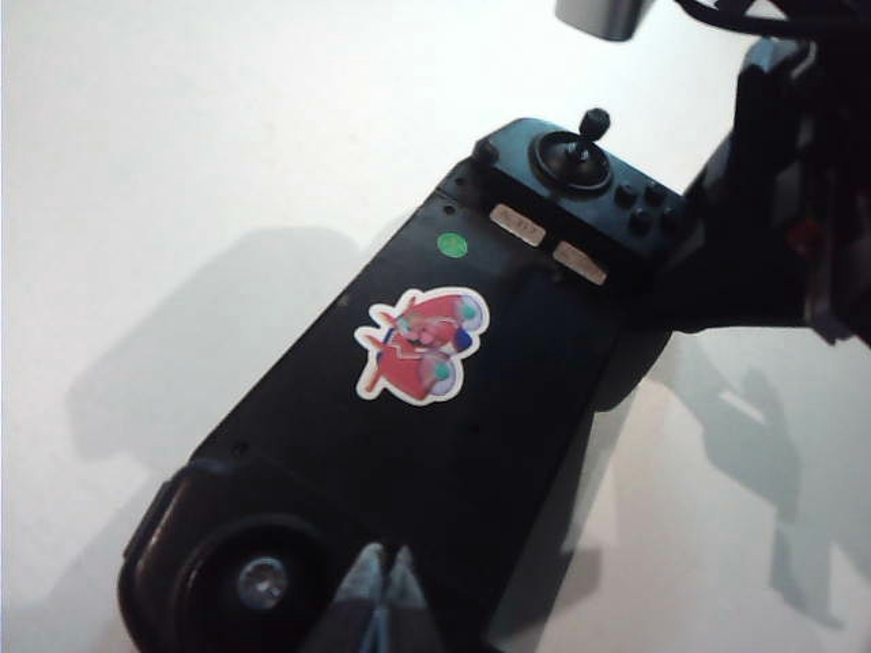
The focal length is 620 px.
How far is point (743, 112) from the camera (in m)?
0.188
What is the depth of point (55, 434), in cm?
16.3
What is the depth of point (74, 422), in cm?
16.6
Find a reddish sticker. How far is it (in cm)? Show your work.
Pixel: (421, 343)
Opposite edges: (365, 348), (479, 345)
Span in the image = √((479 - 365)² + (348 - 345)²) = 114 px
True span ≈ 3.3 cm
Depth = focal length · true span / span in the image = 620 · 3.3 / 114 = 17.9 cm
